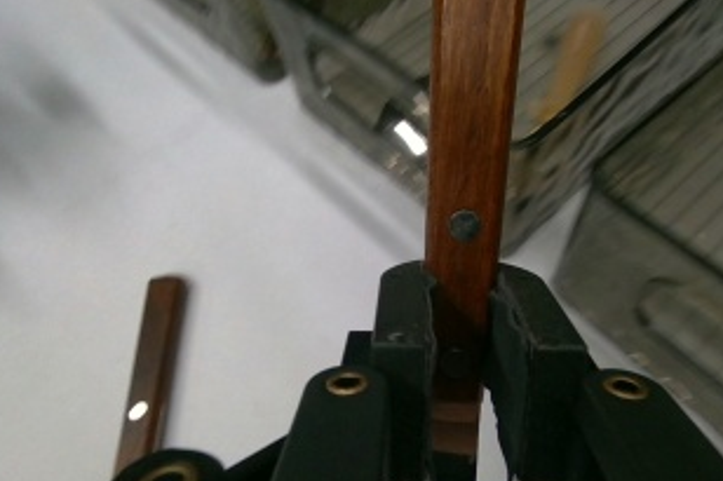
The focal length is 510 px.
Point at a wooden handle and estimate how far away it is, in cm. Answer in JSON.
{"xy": [149, 400], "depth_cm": 20.3}
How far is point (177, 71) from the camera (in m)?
0.309
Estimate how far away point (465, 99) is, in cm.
7.7
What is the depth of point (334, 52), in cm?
20.6
